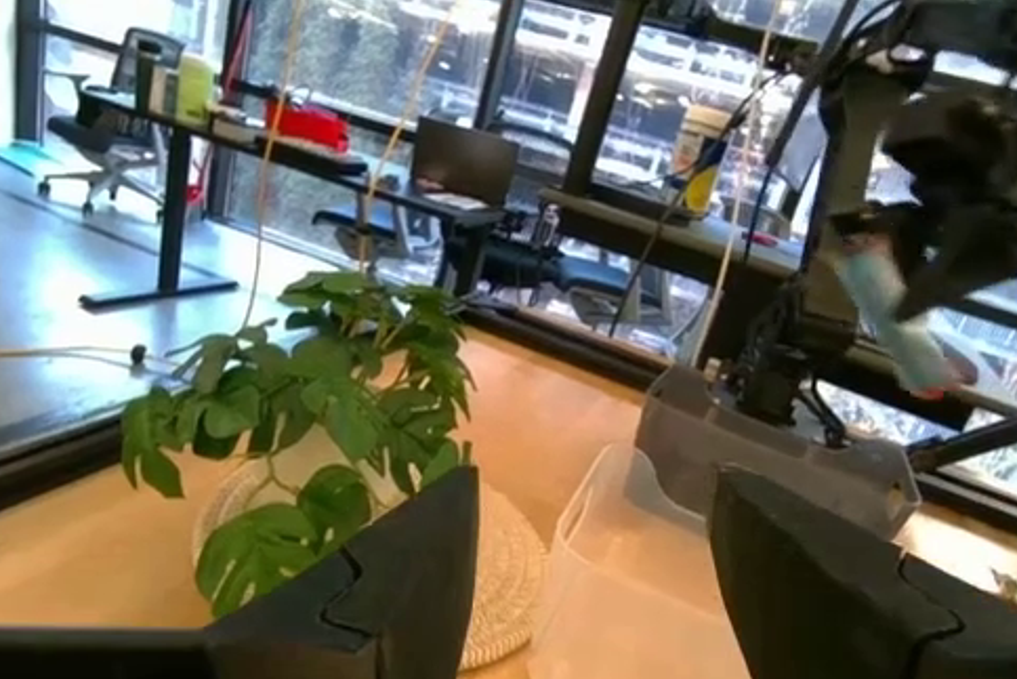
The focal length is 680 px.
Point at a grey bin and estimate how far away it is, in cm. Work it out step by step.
Pixel: (700, 438)
Edges: (641, 421), (903, 518)
Size in the image = sqrt((903 - 641)^2 + (518 - 421)^2) = 279 px
Actual size ≈ 18.5 cm
Distance from the camera = focal length * actual size / size in the image = 680 * 18.5 / 279 = 45.1 cm
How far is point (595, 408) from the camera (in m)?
0.693
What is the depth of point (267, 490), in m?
0.302
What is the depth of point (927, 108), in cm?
44.2
